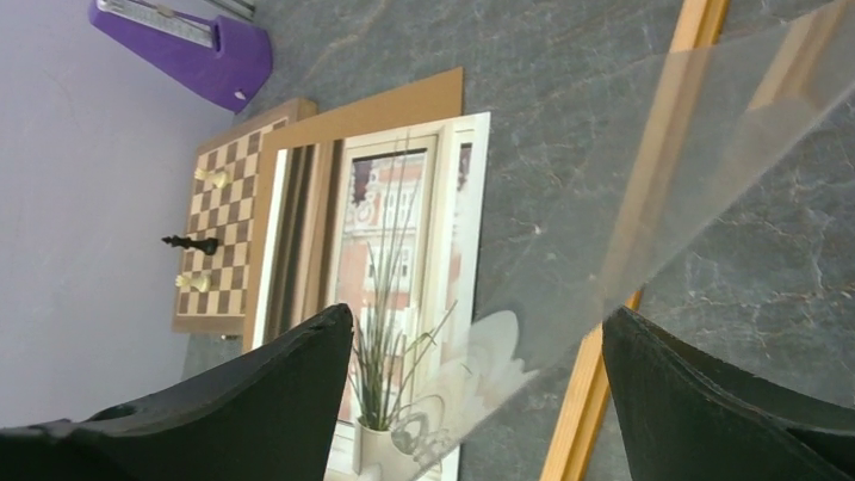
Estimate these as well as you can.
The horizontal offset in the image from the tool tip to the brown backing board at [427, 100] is 49 mm left.
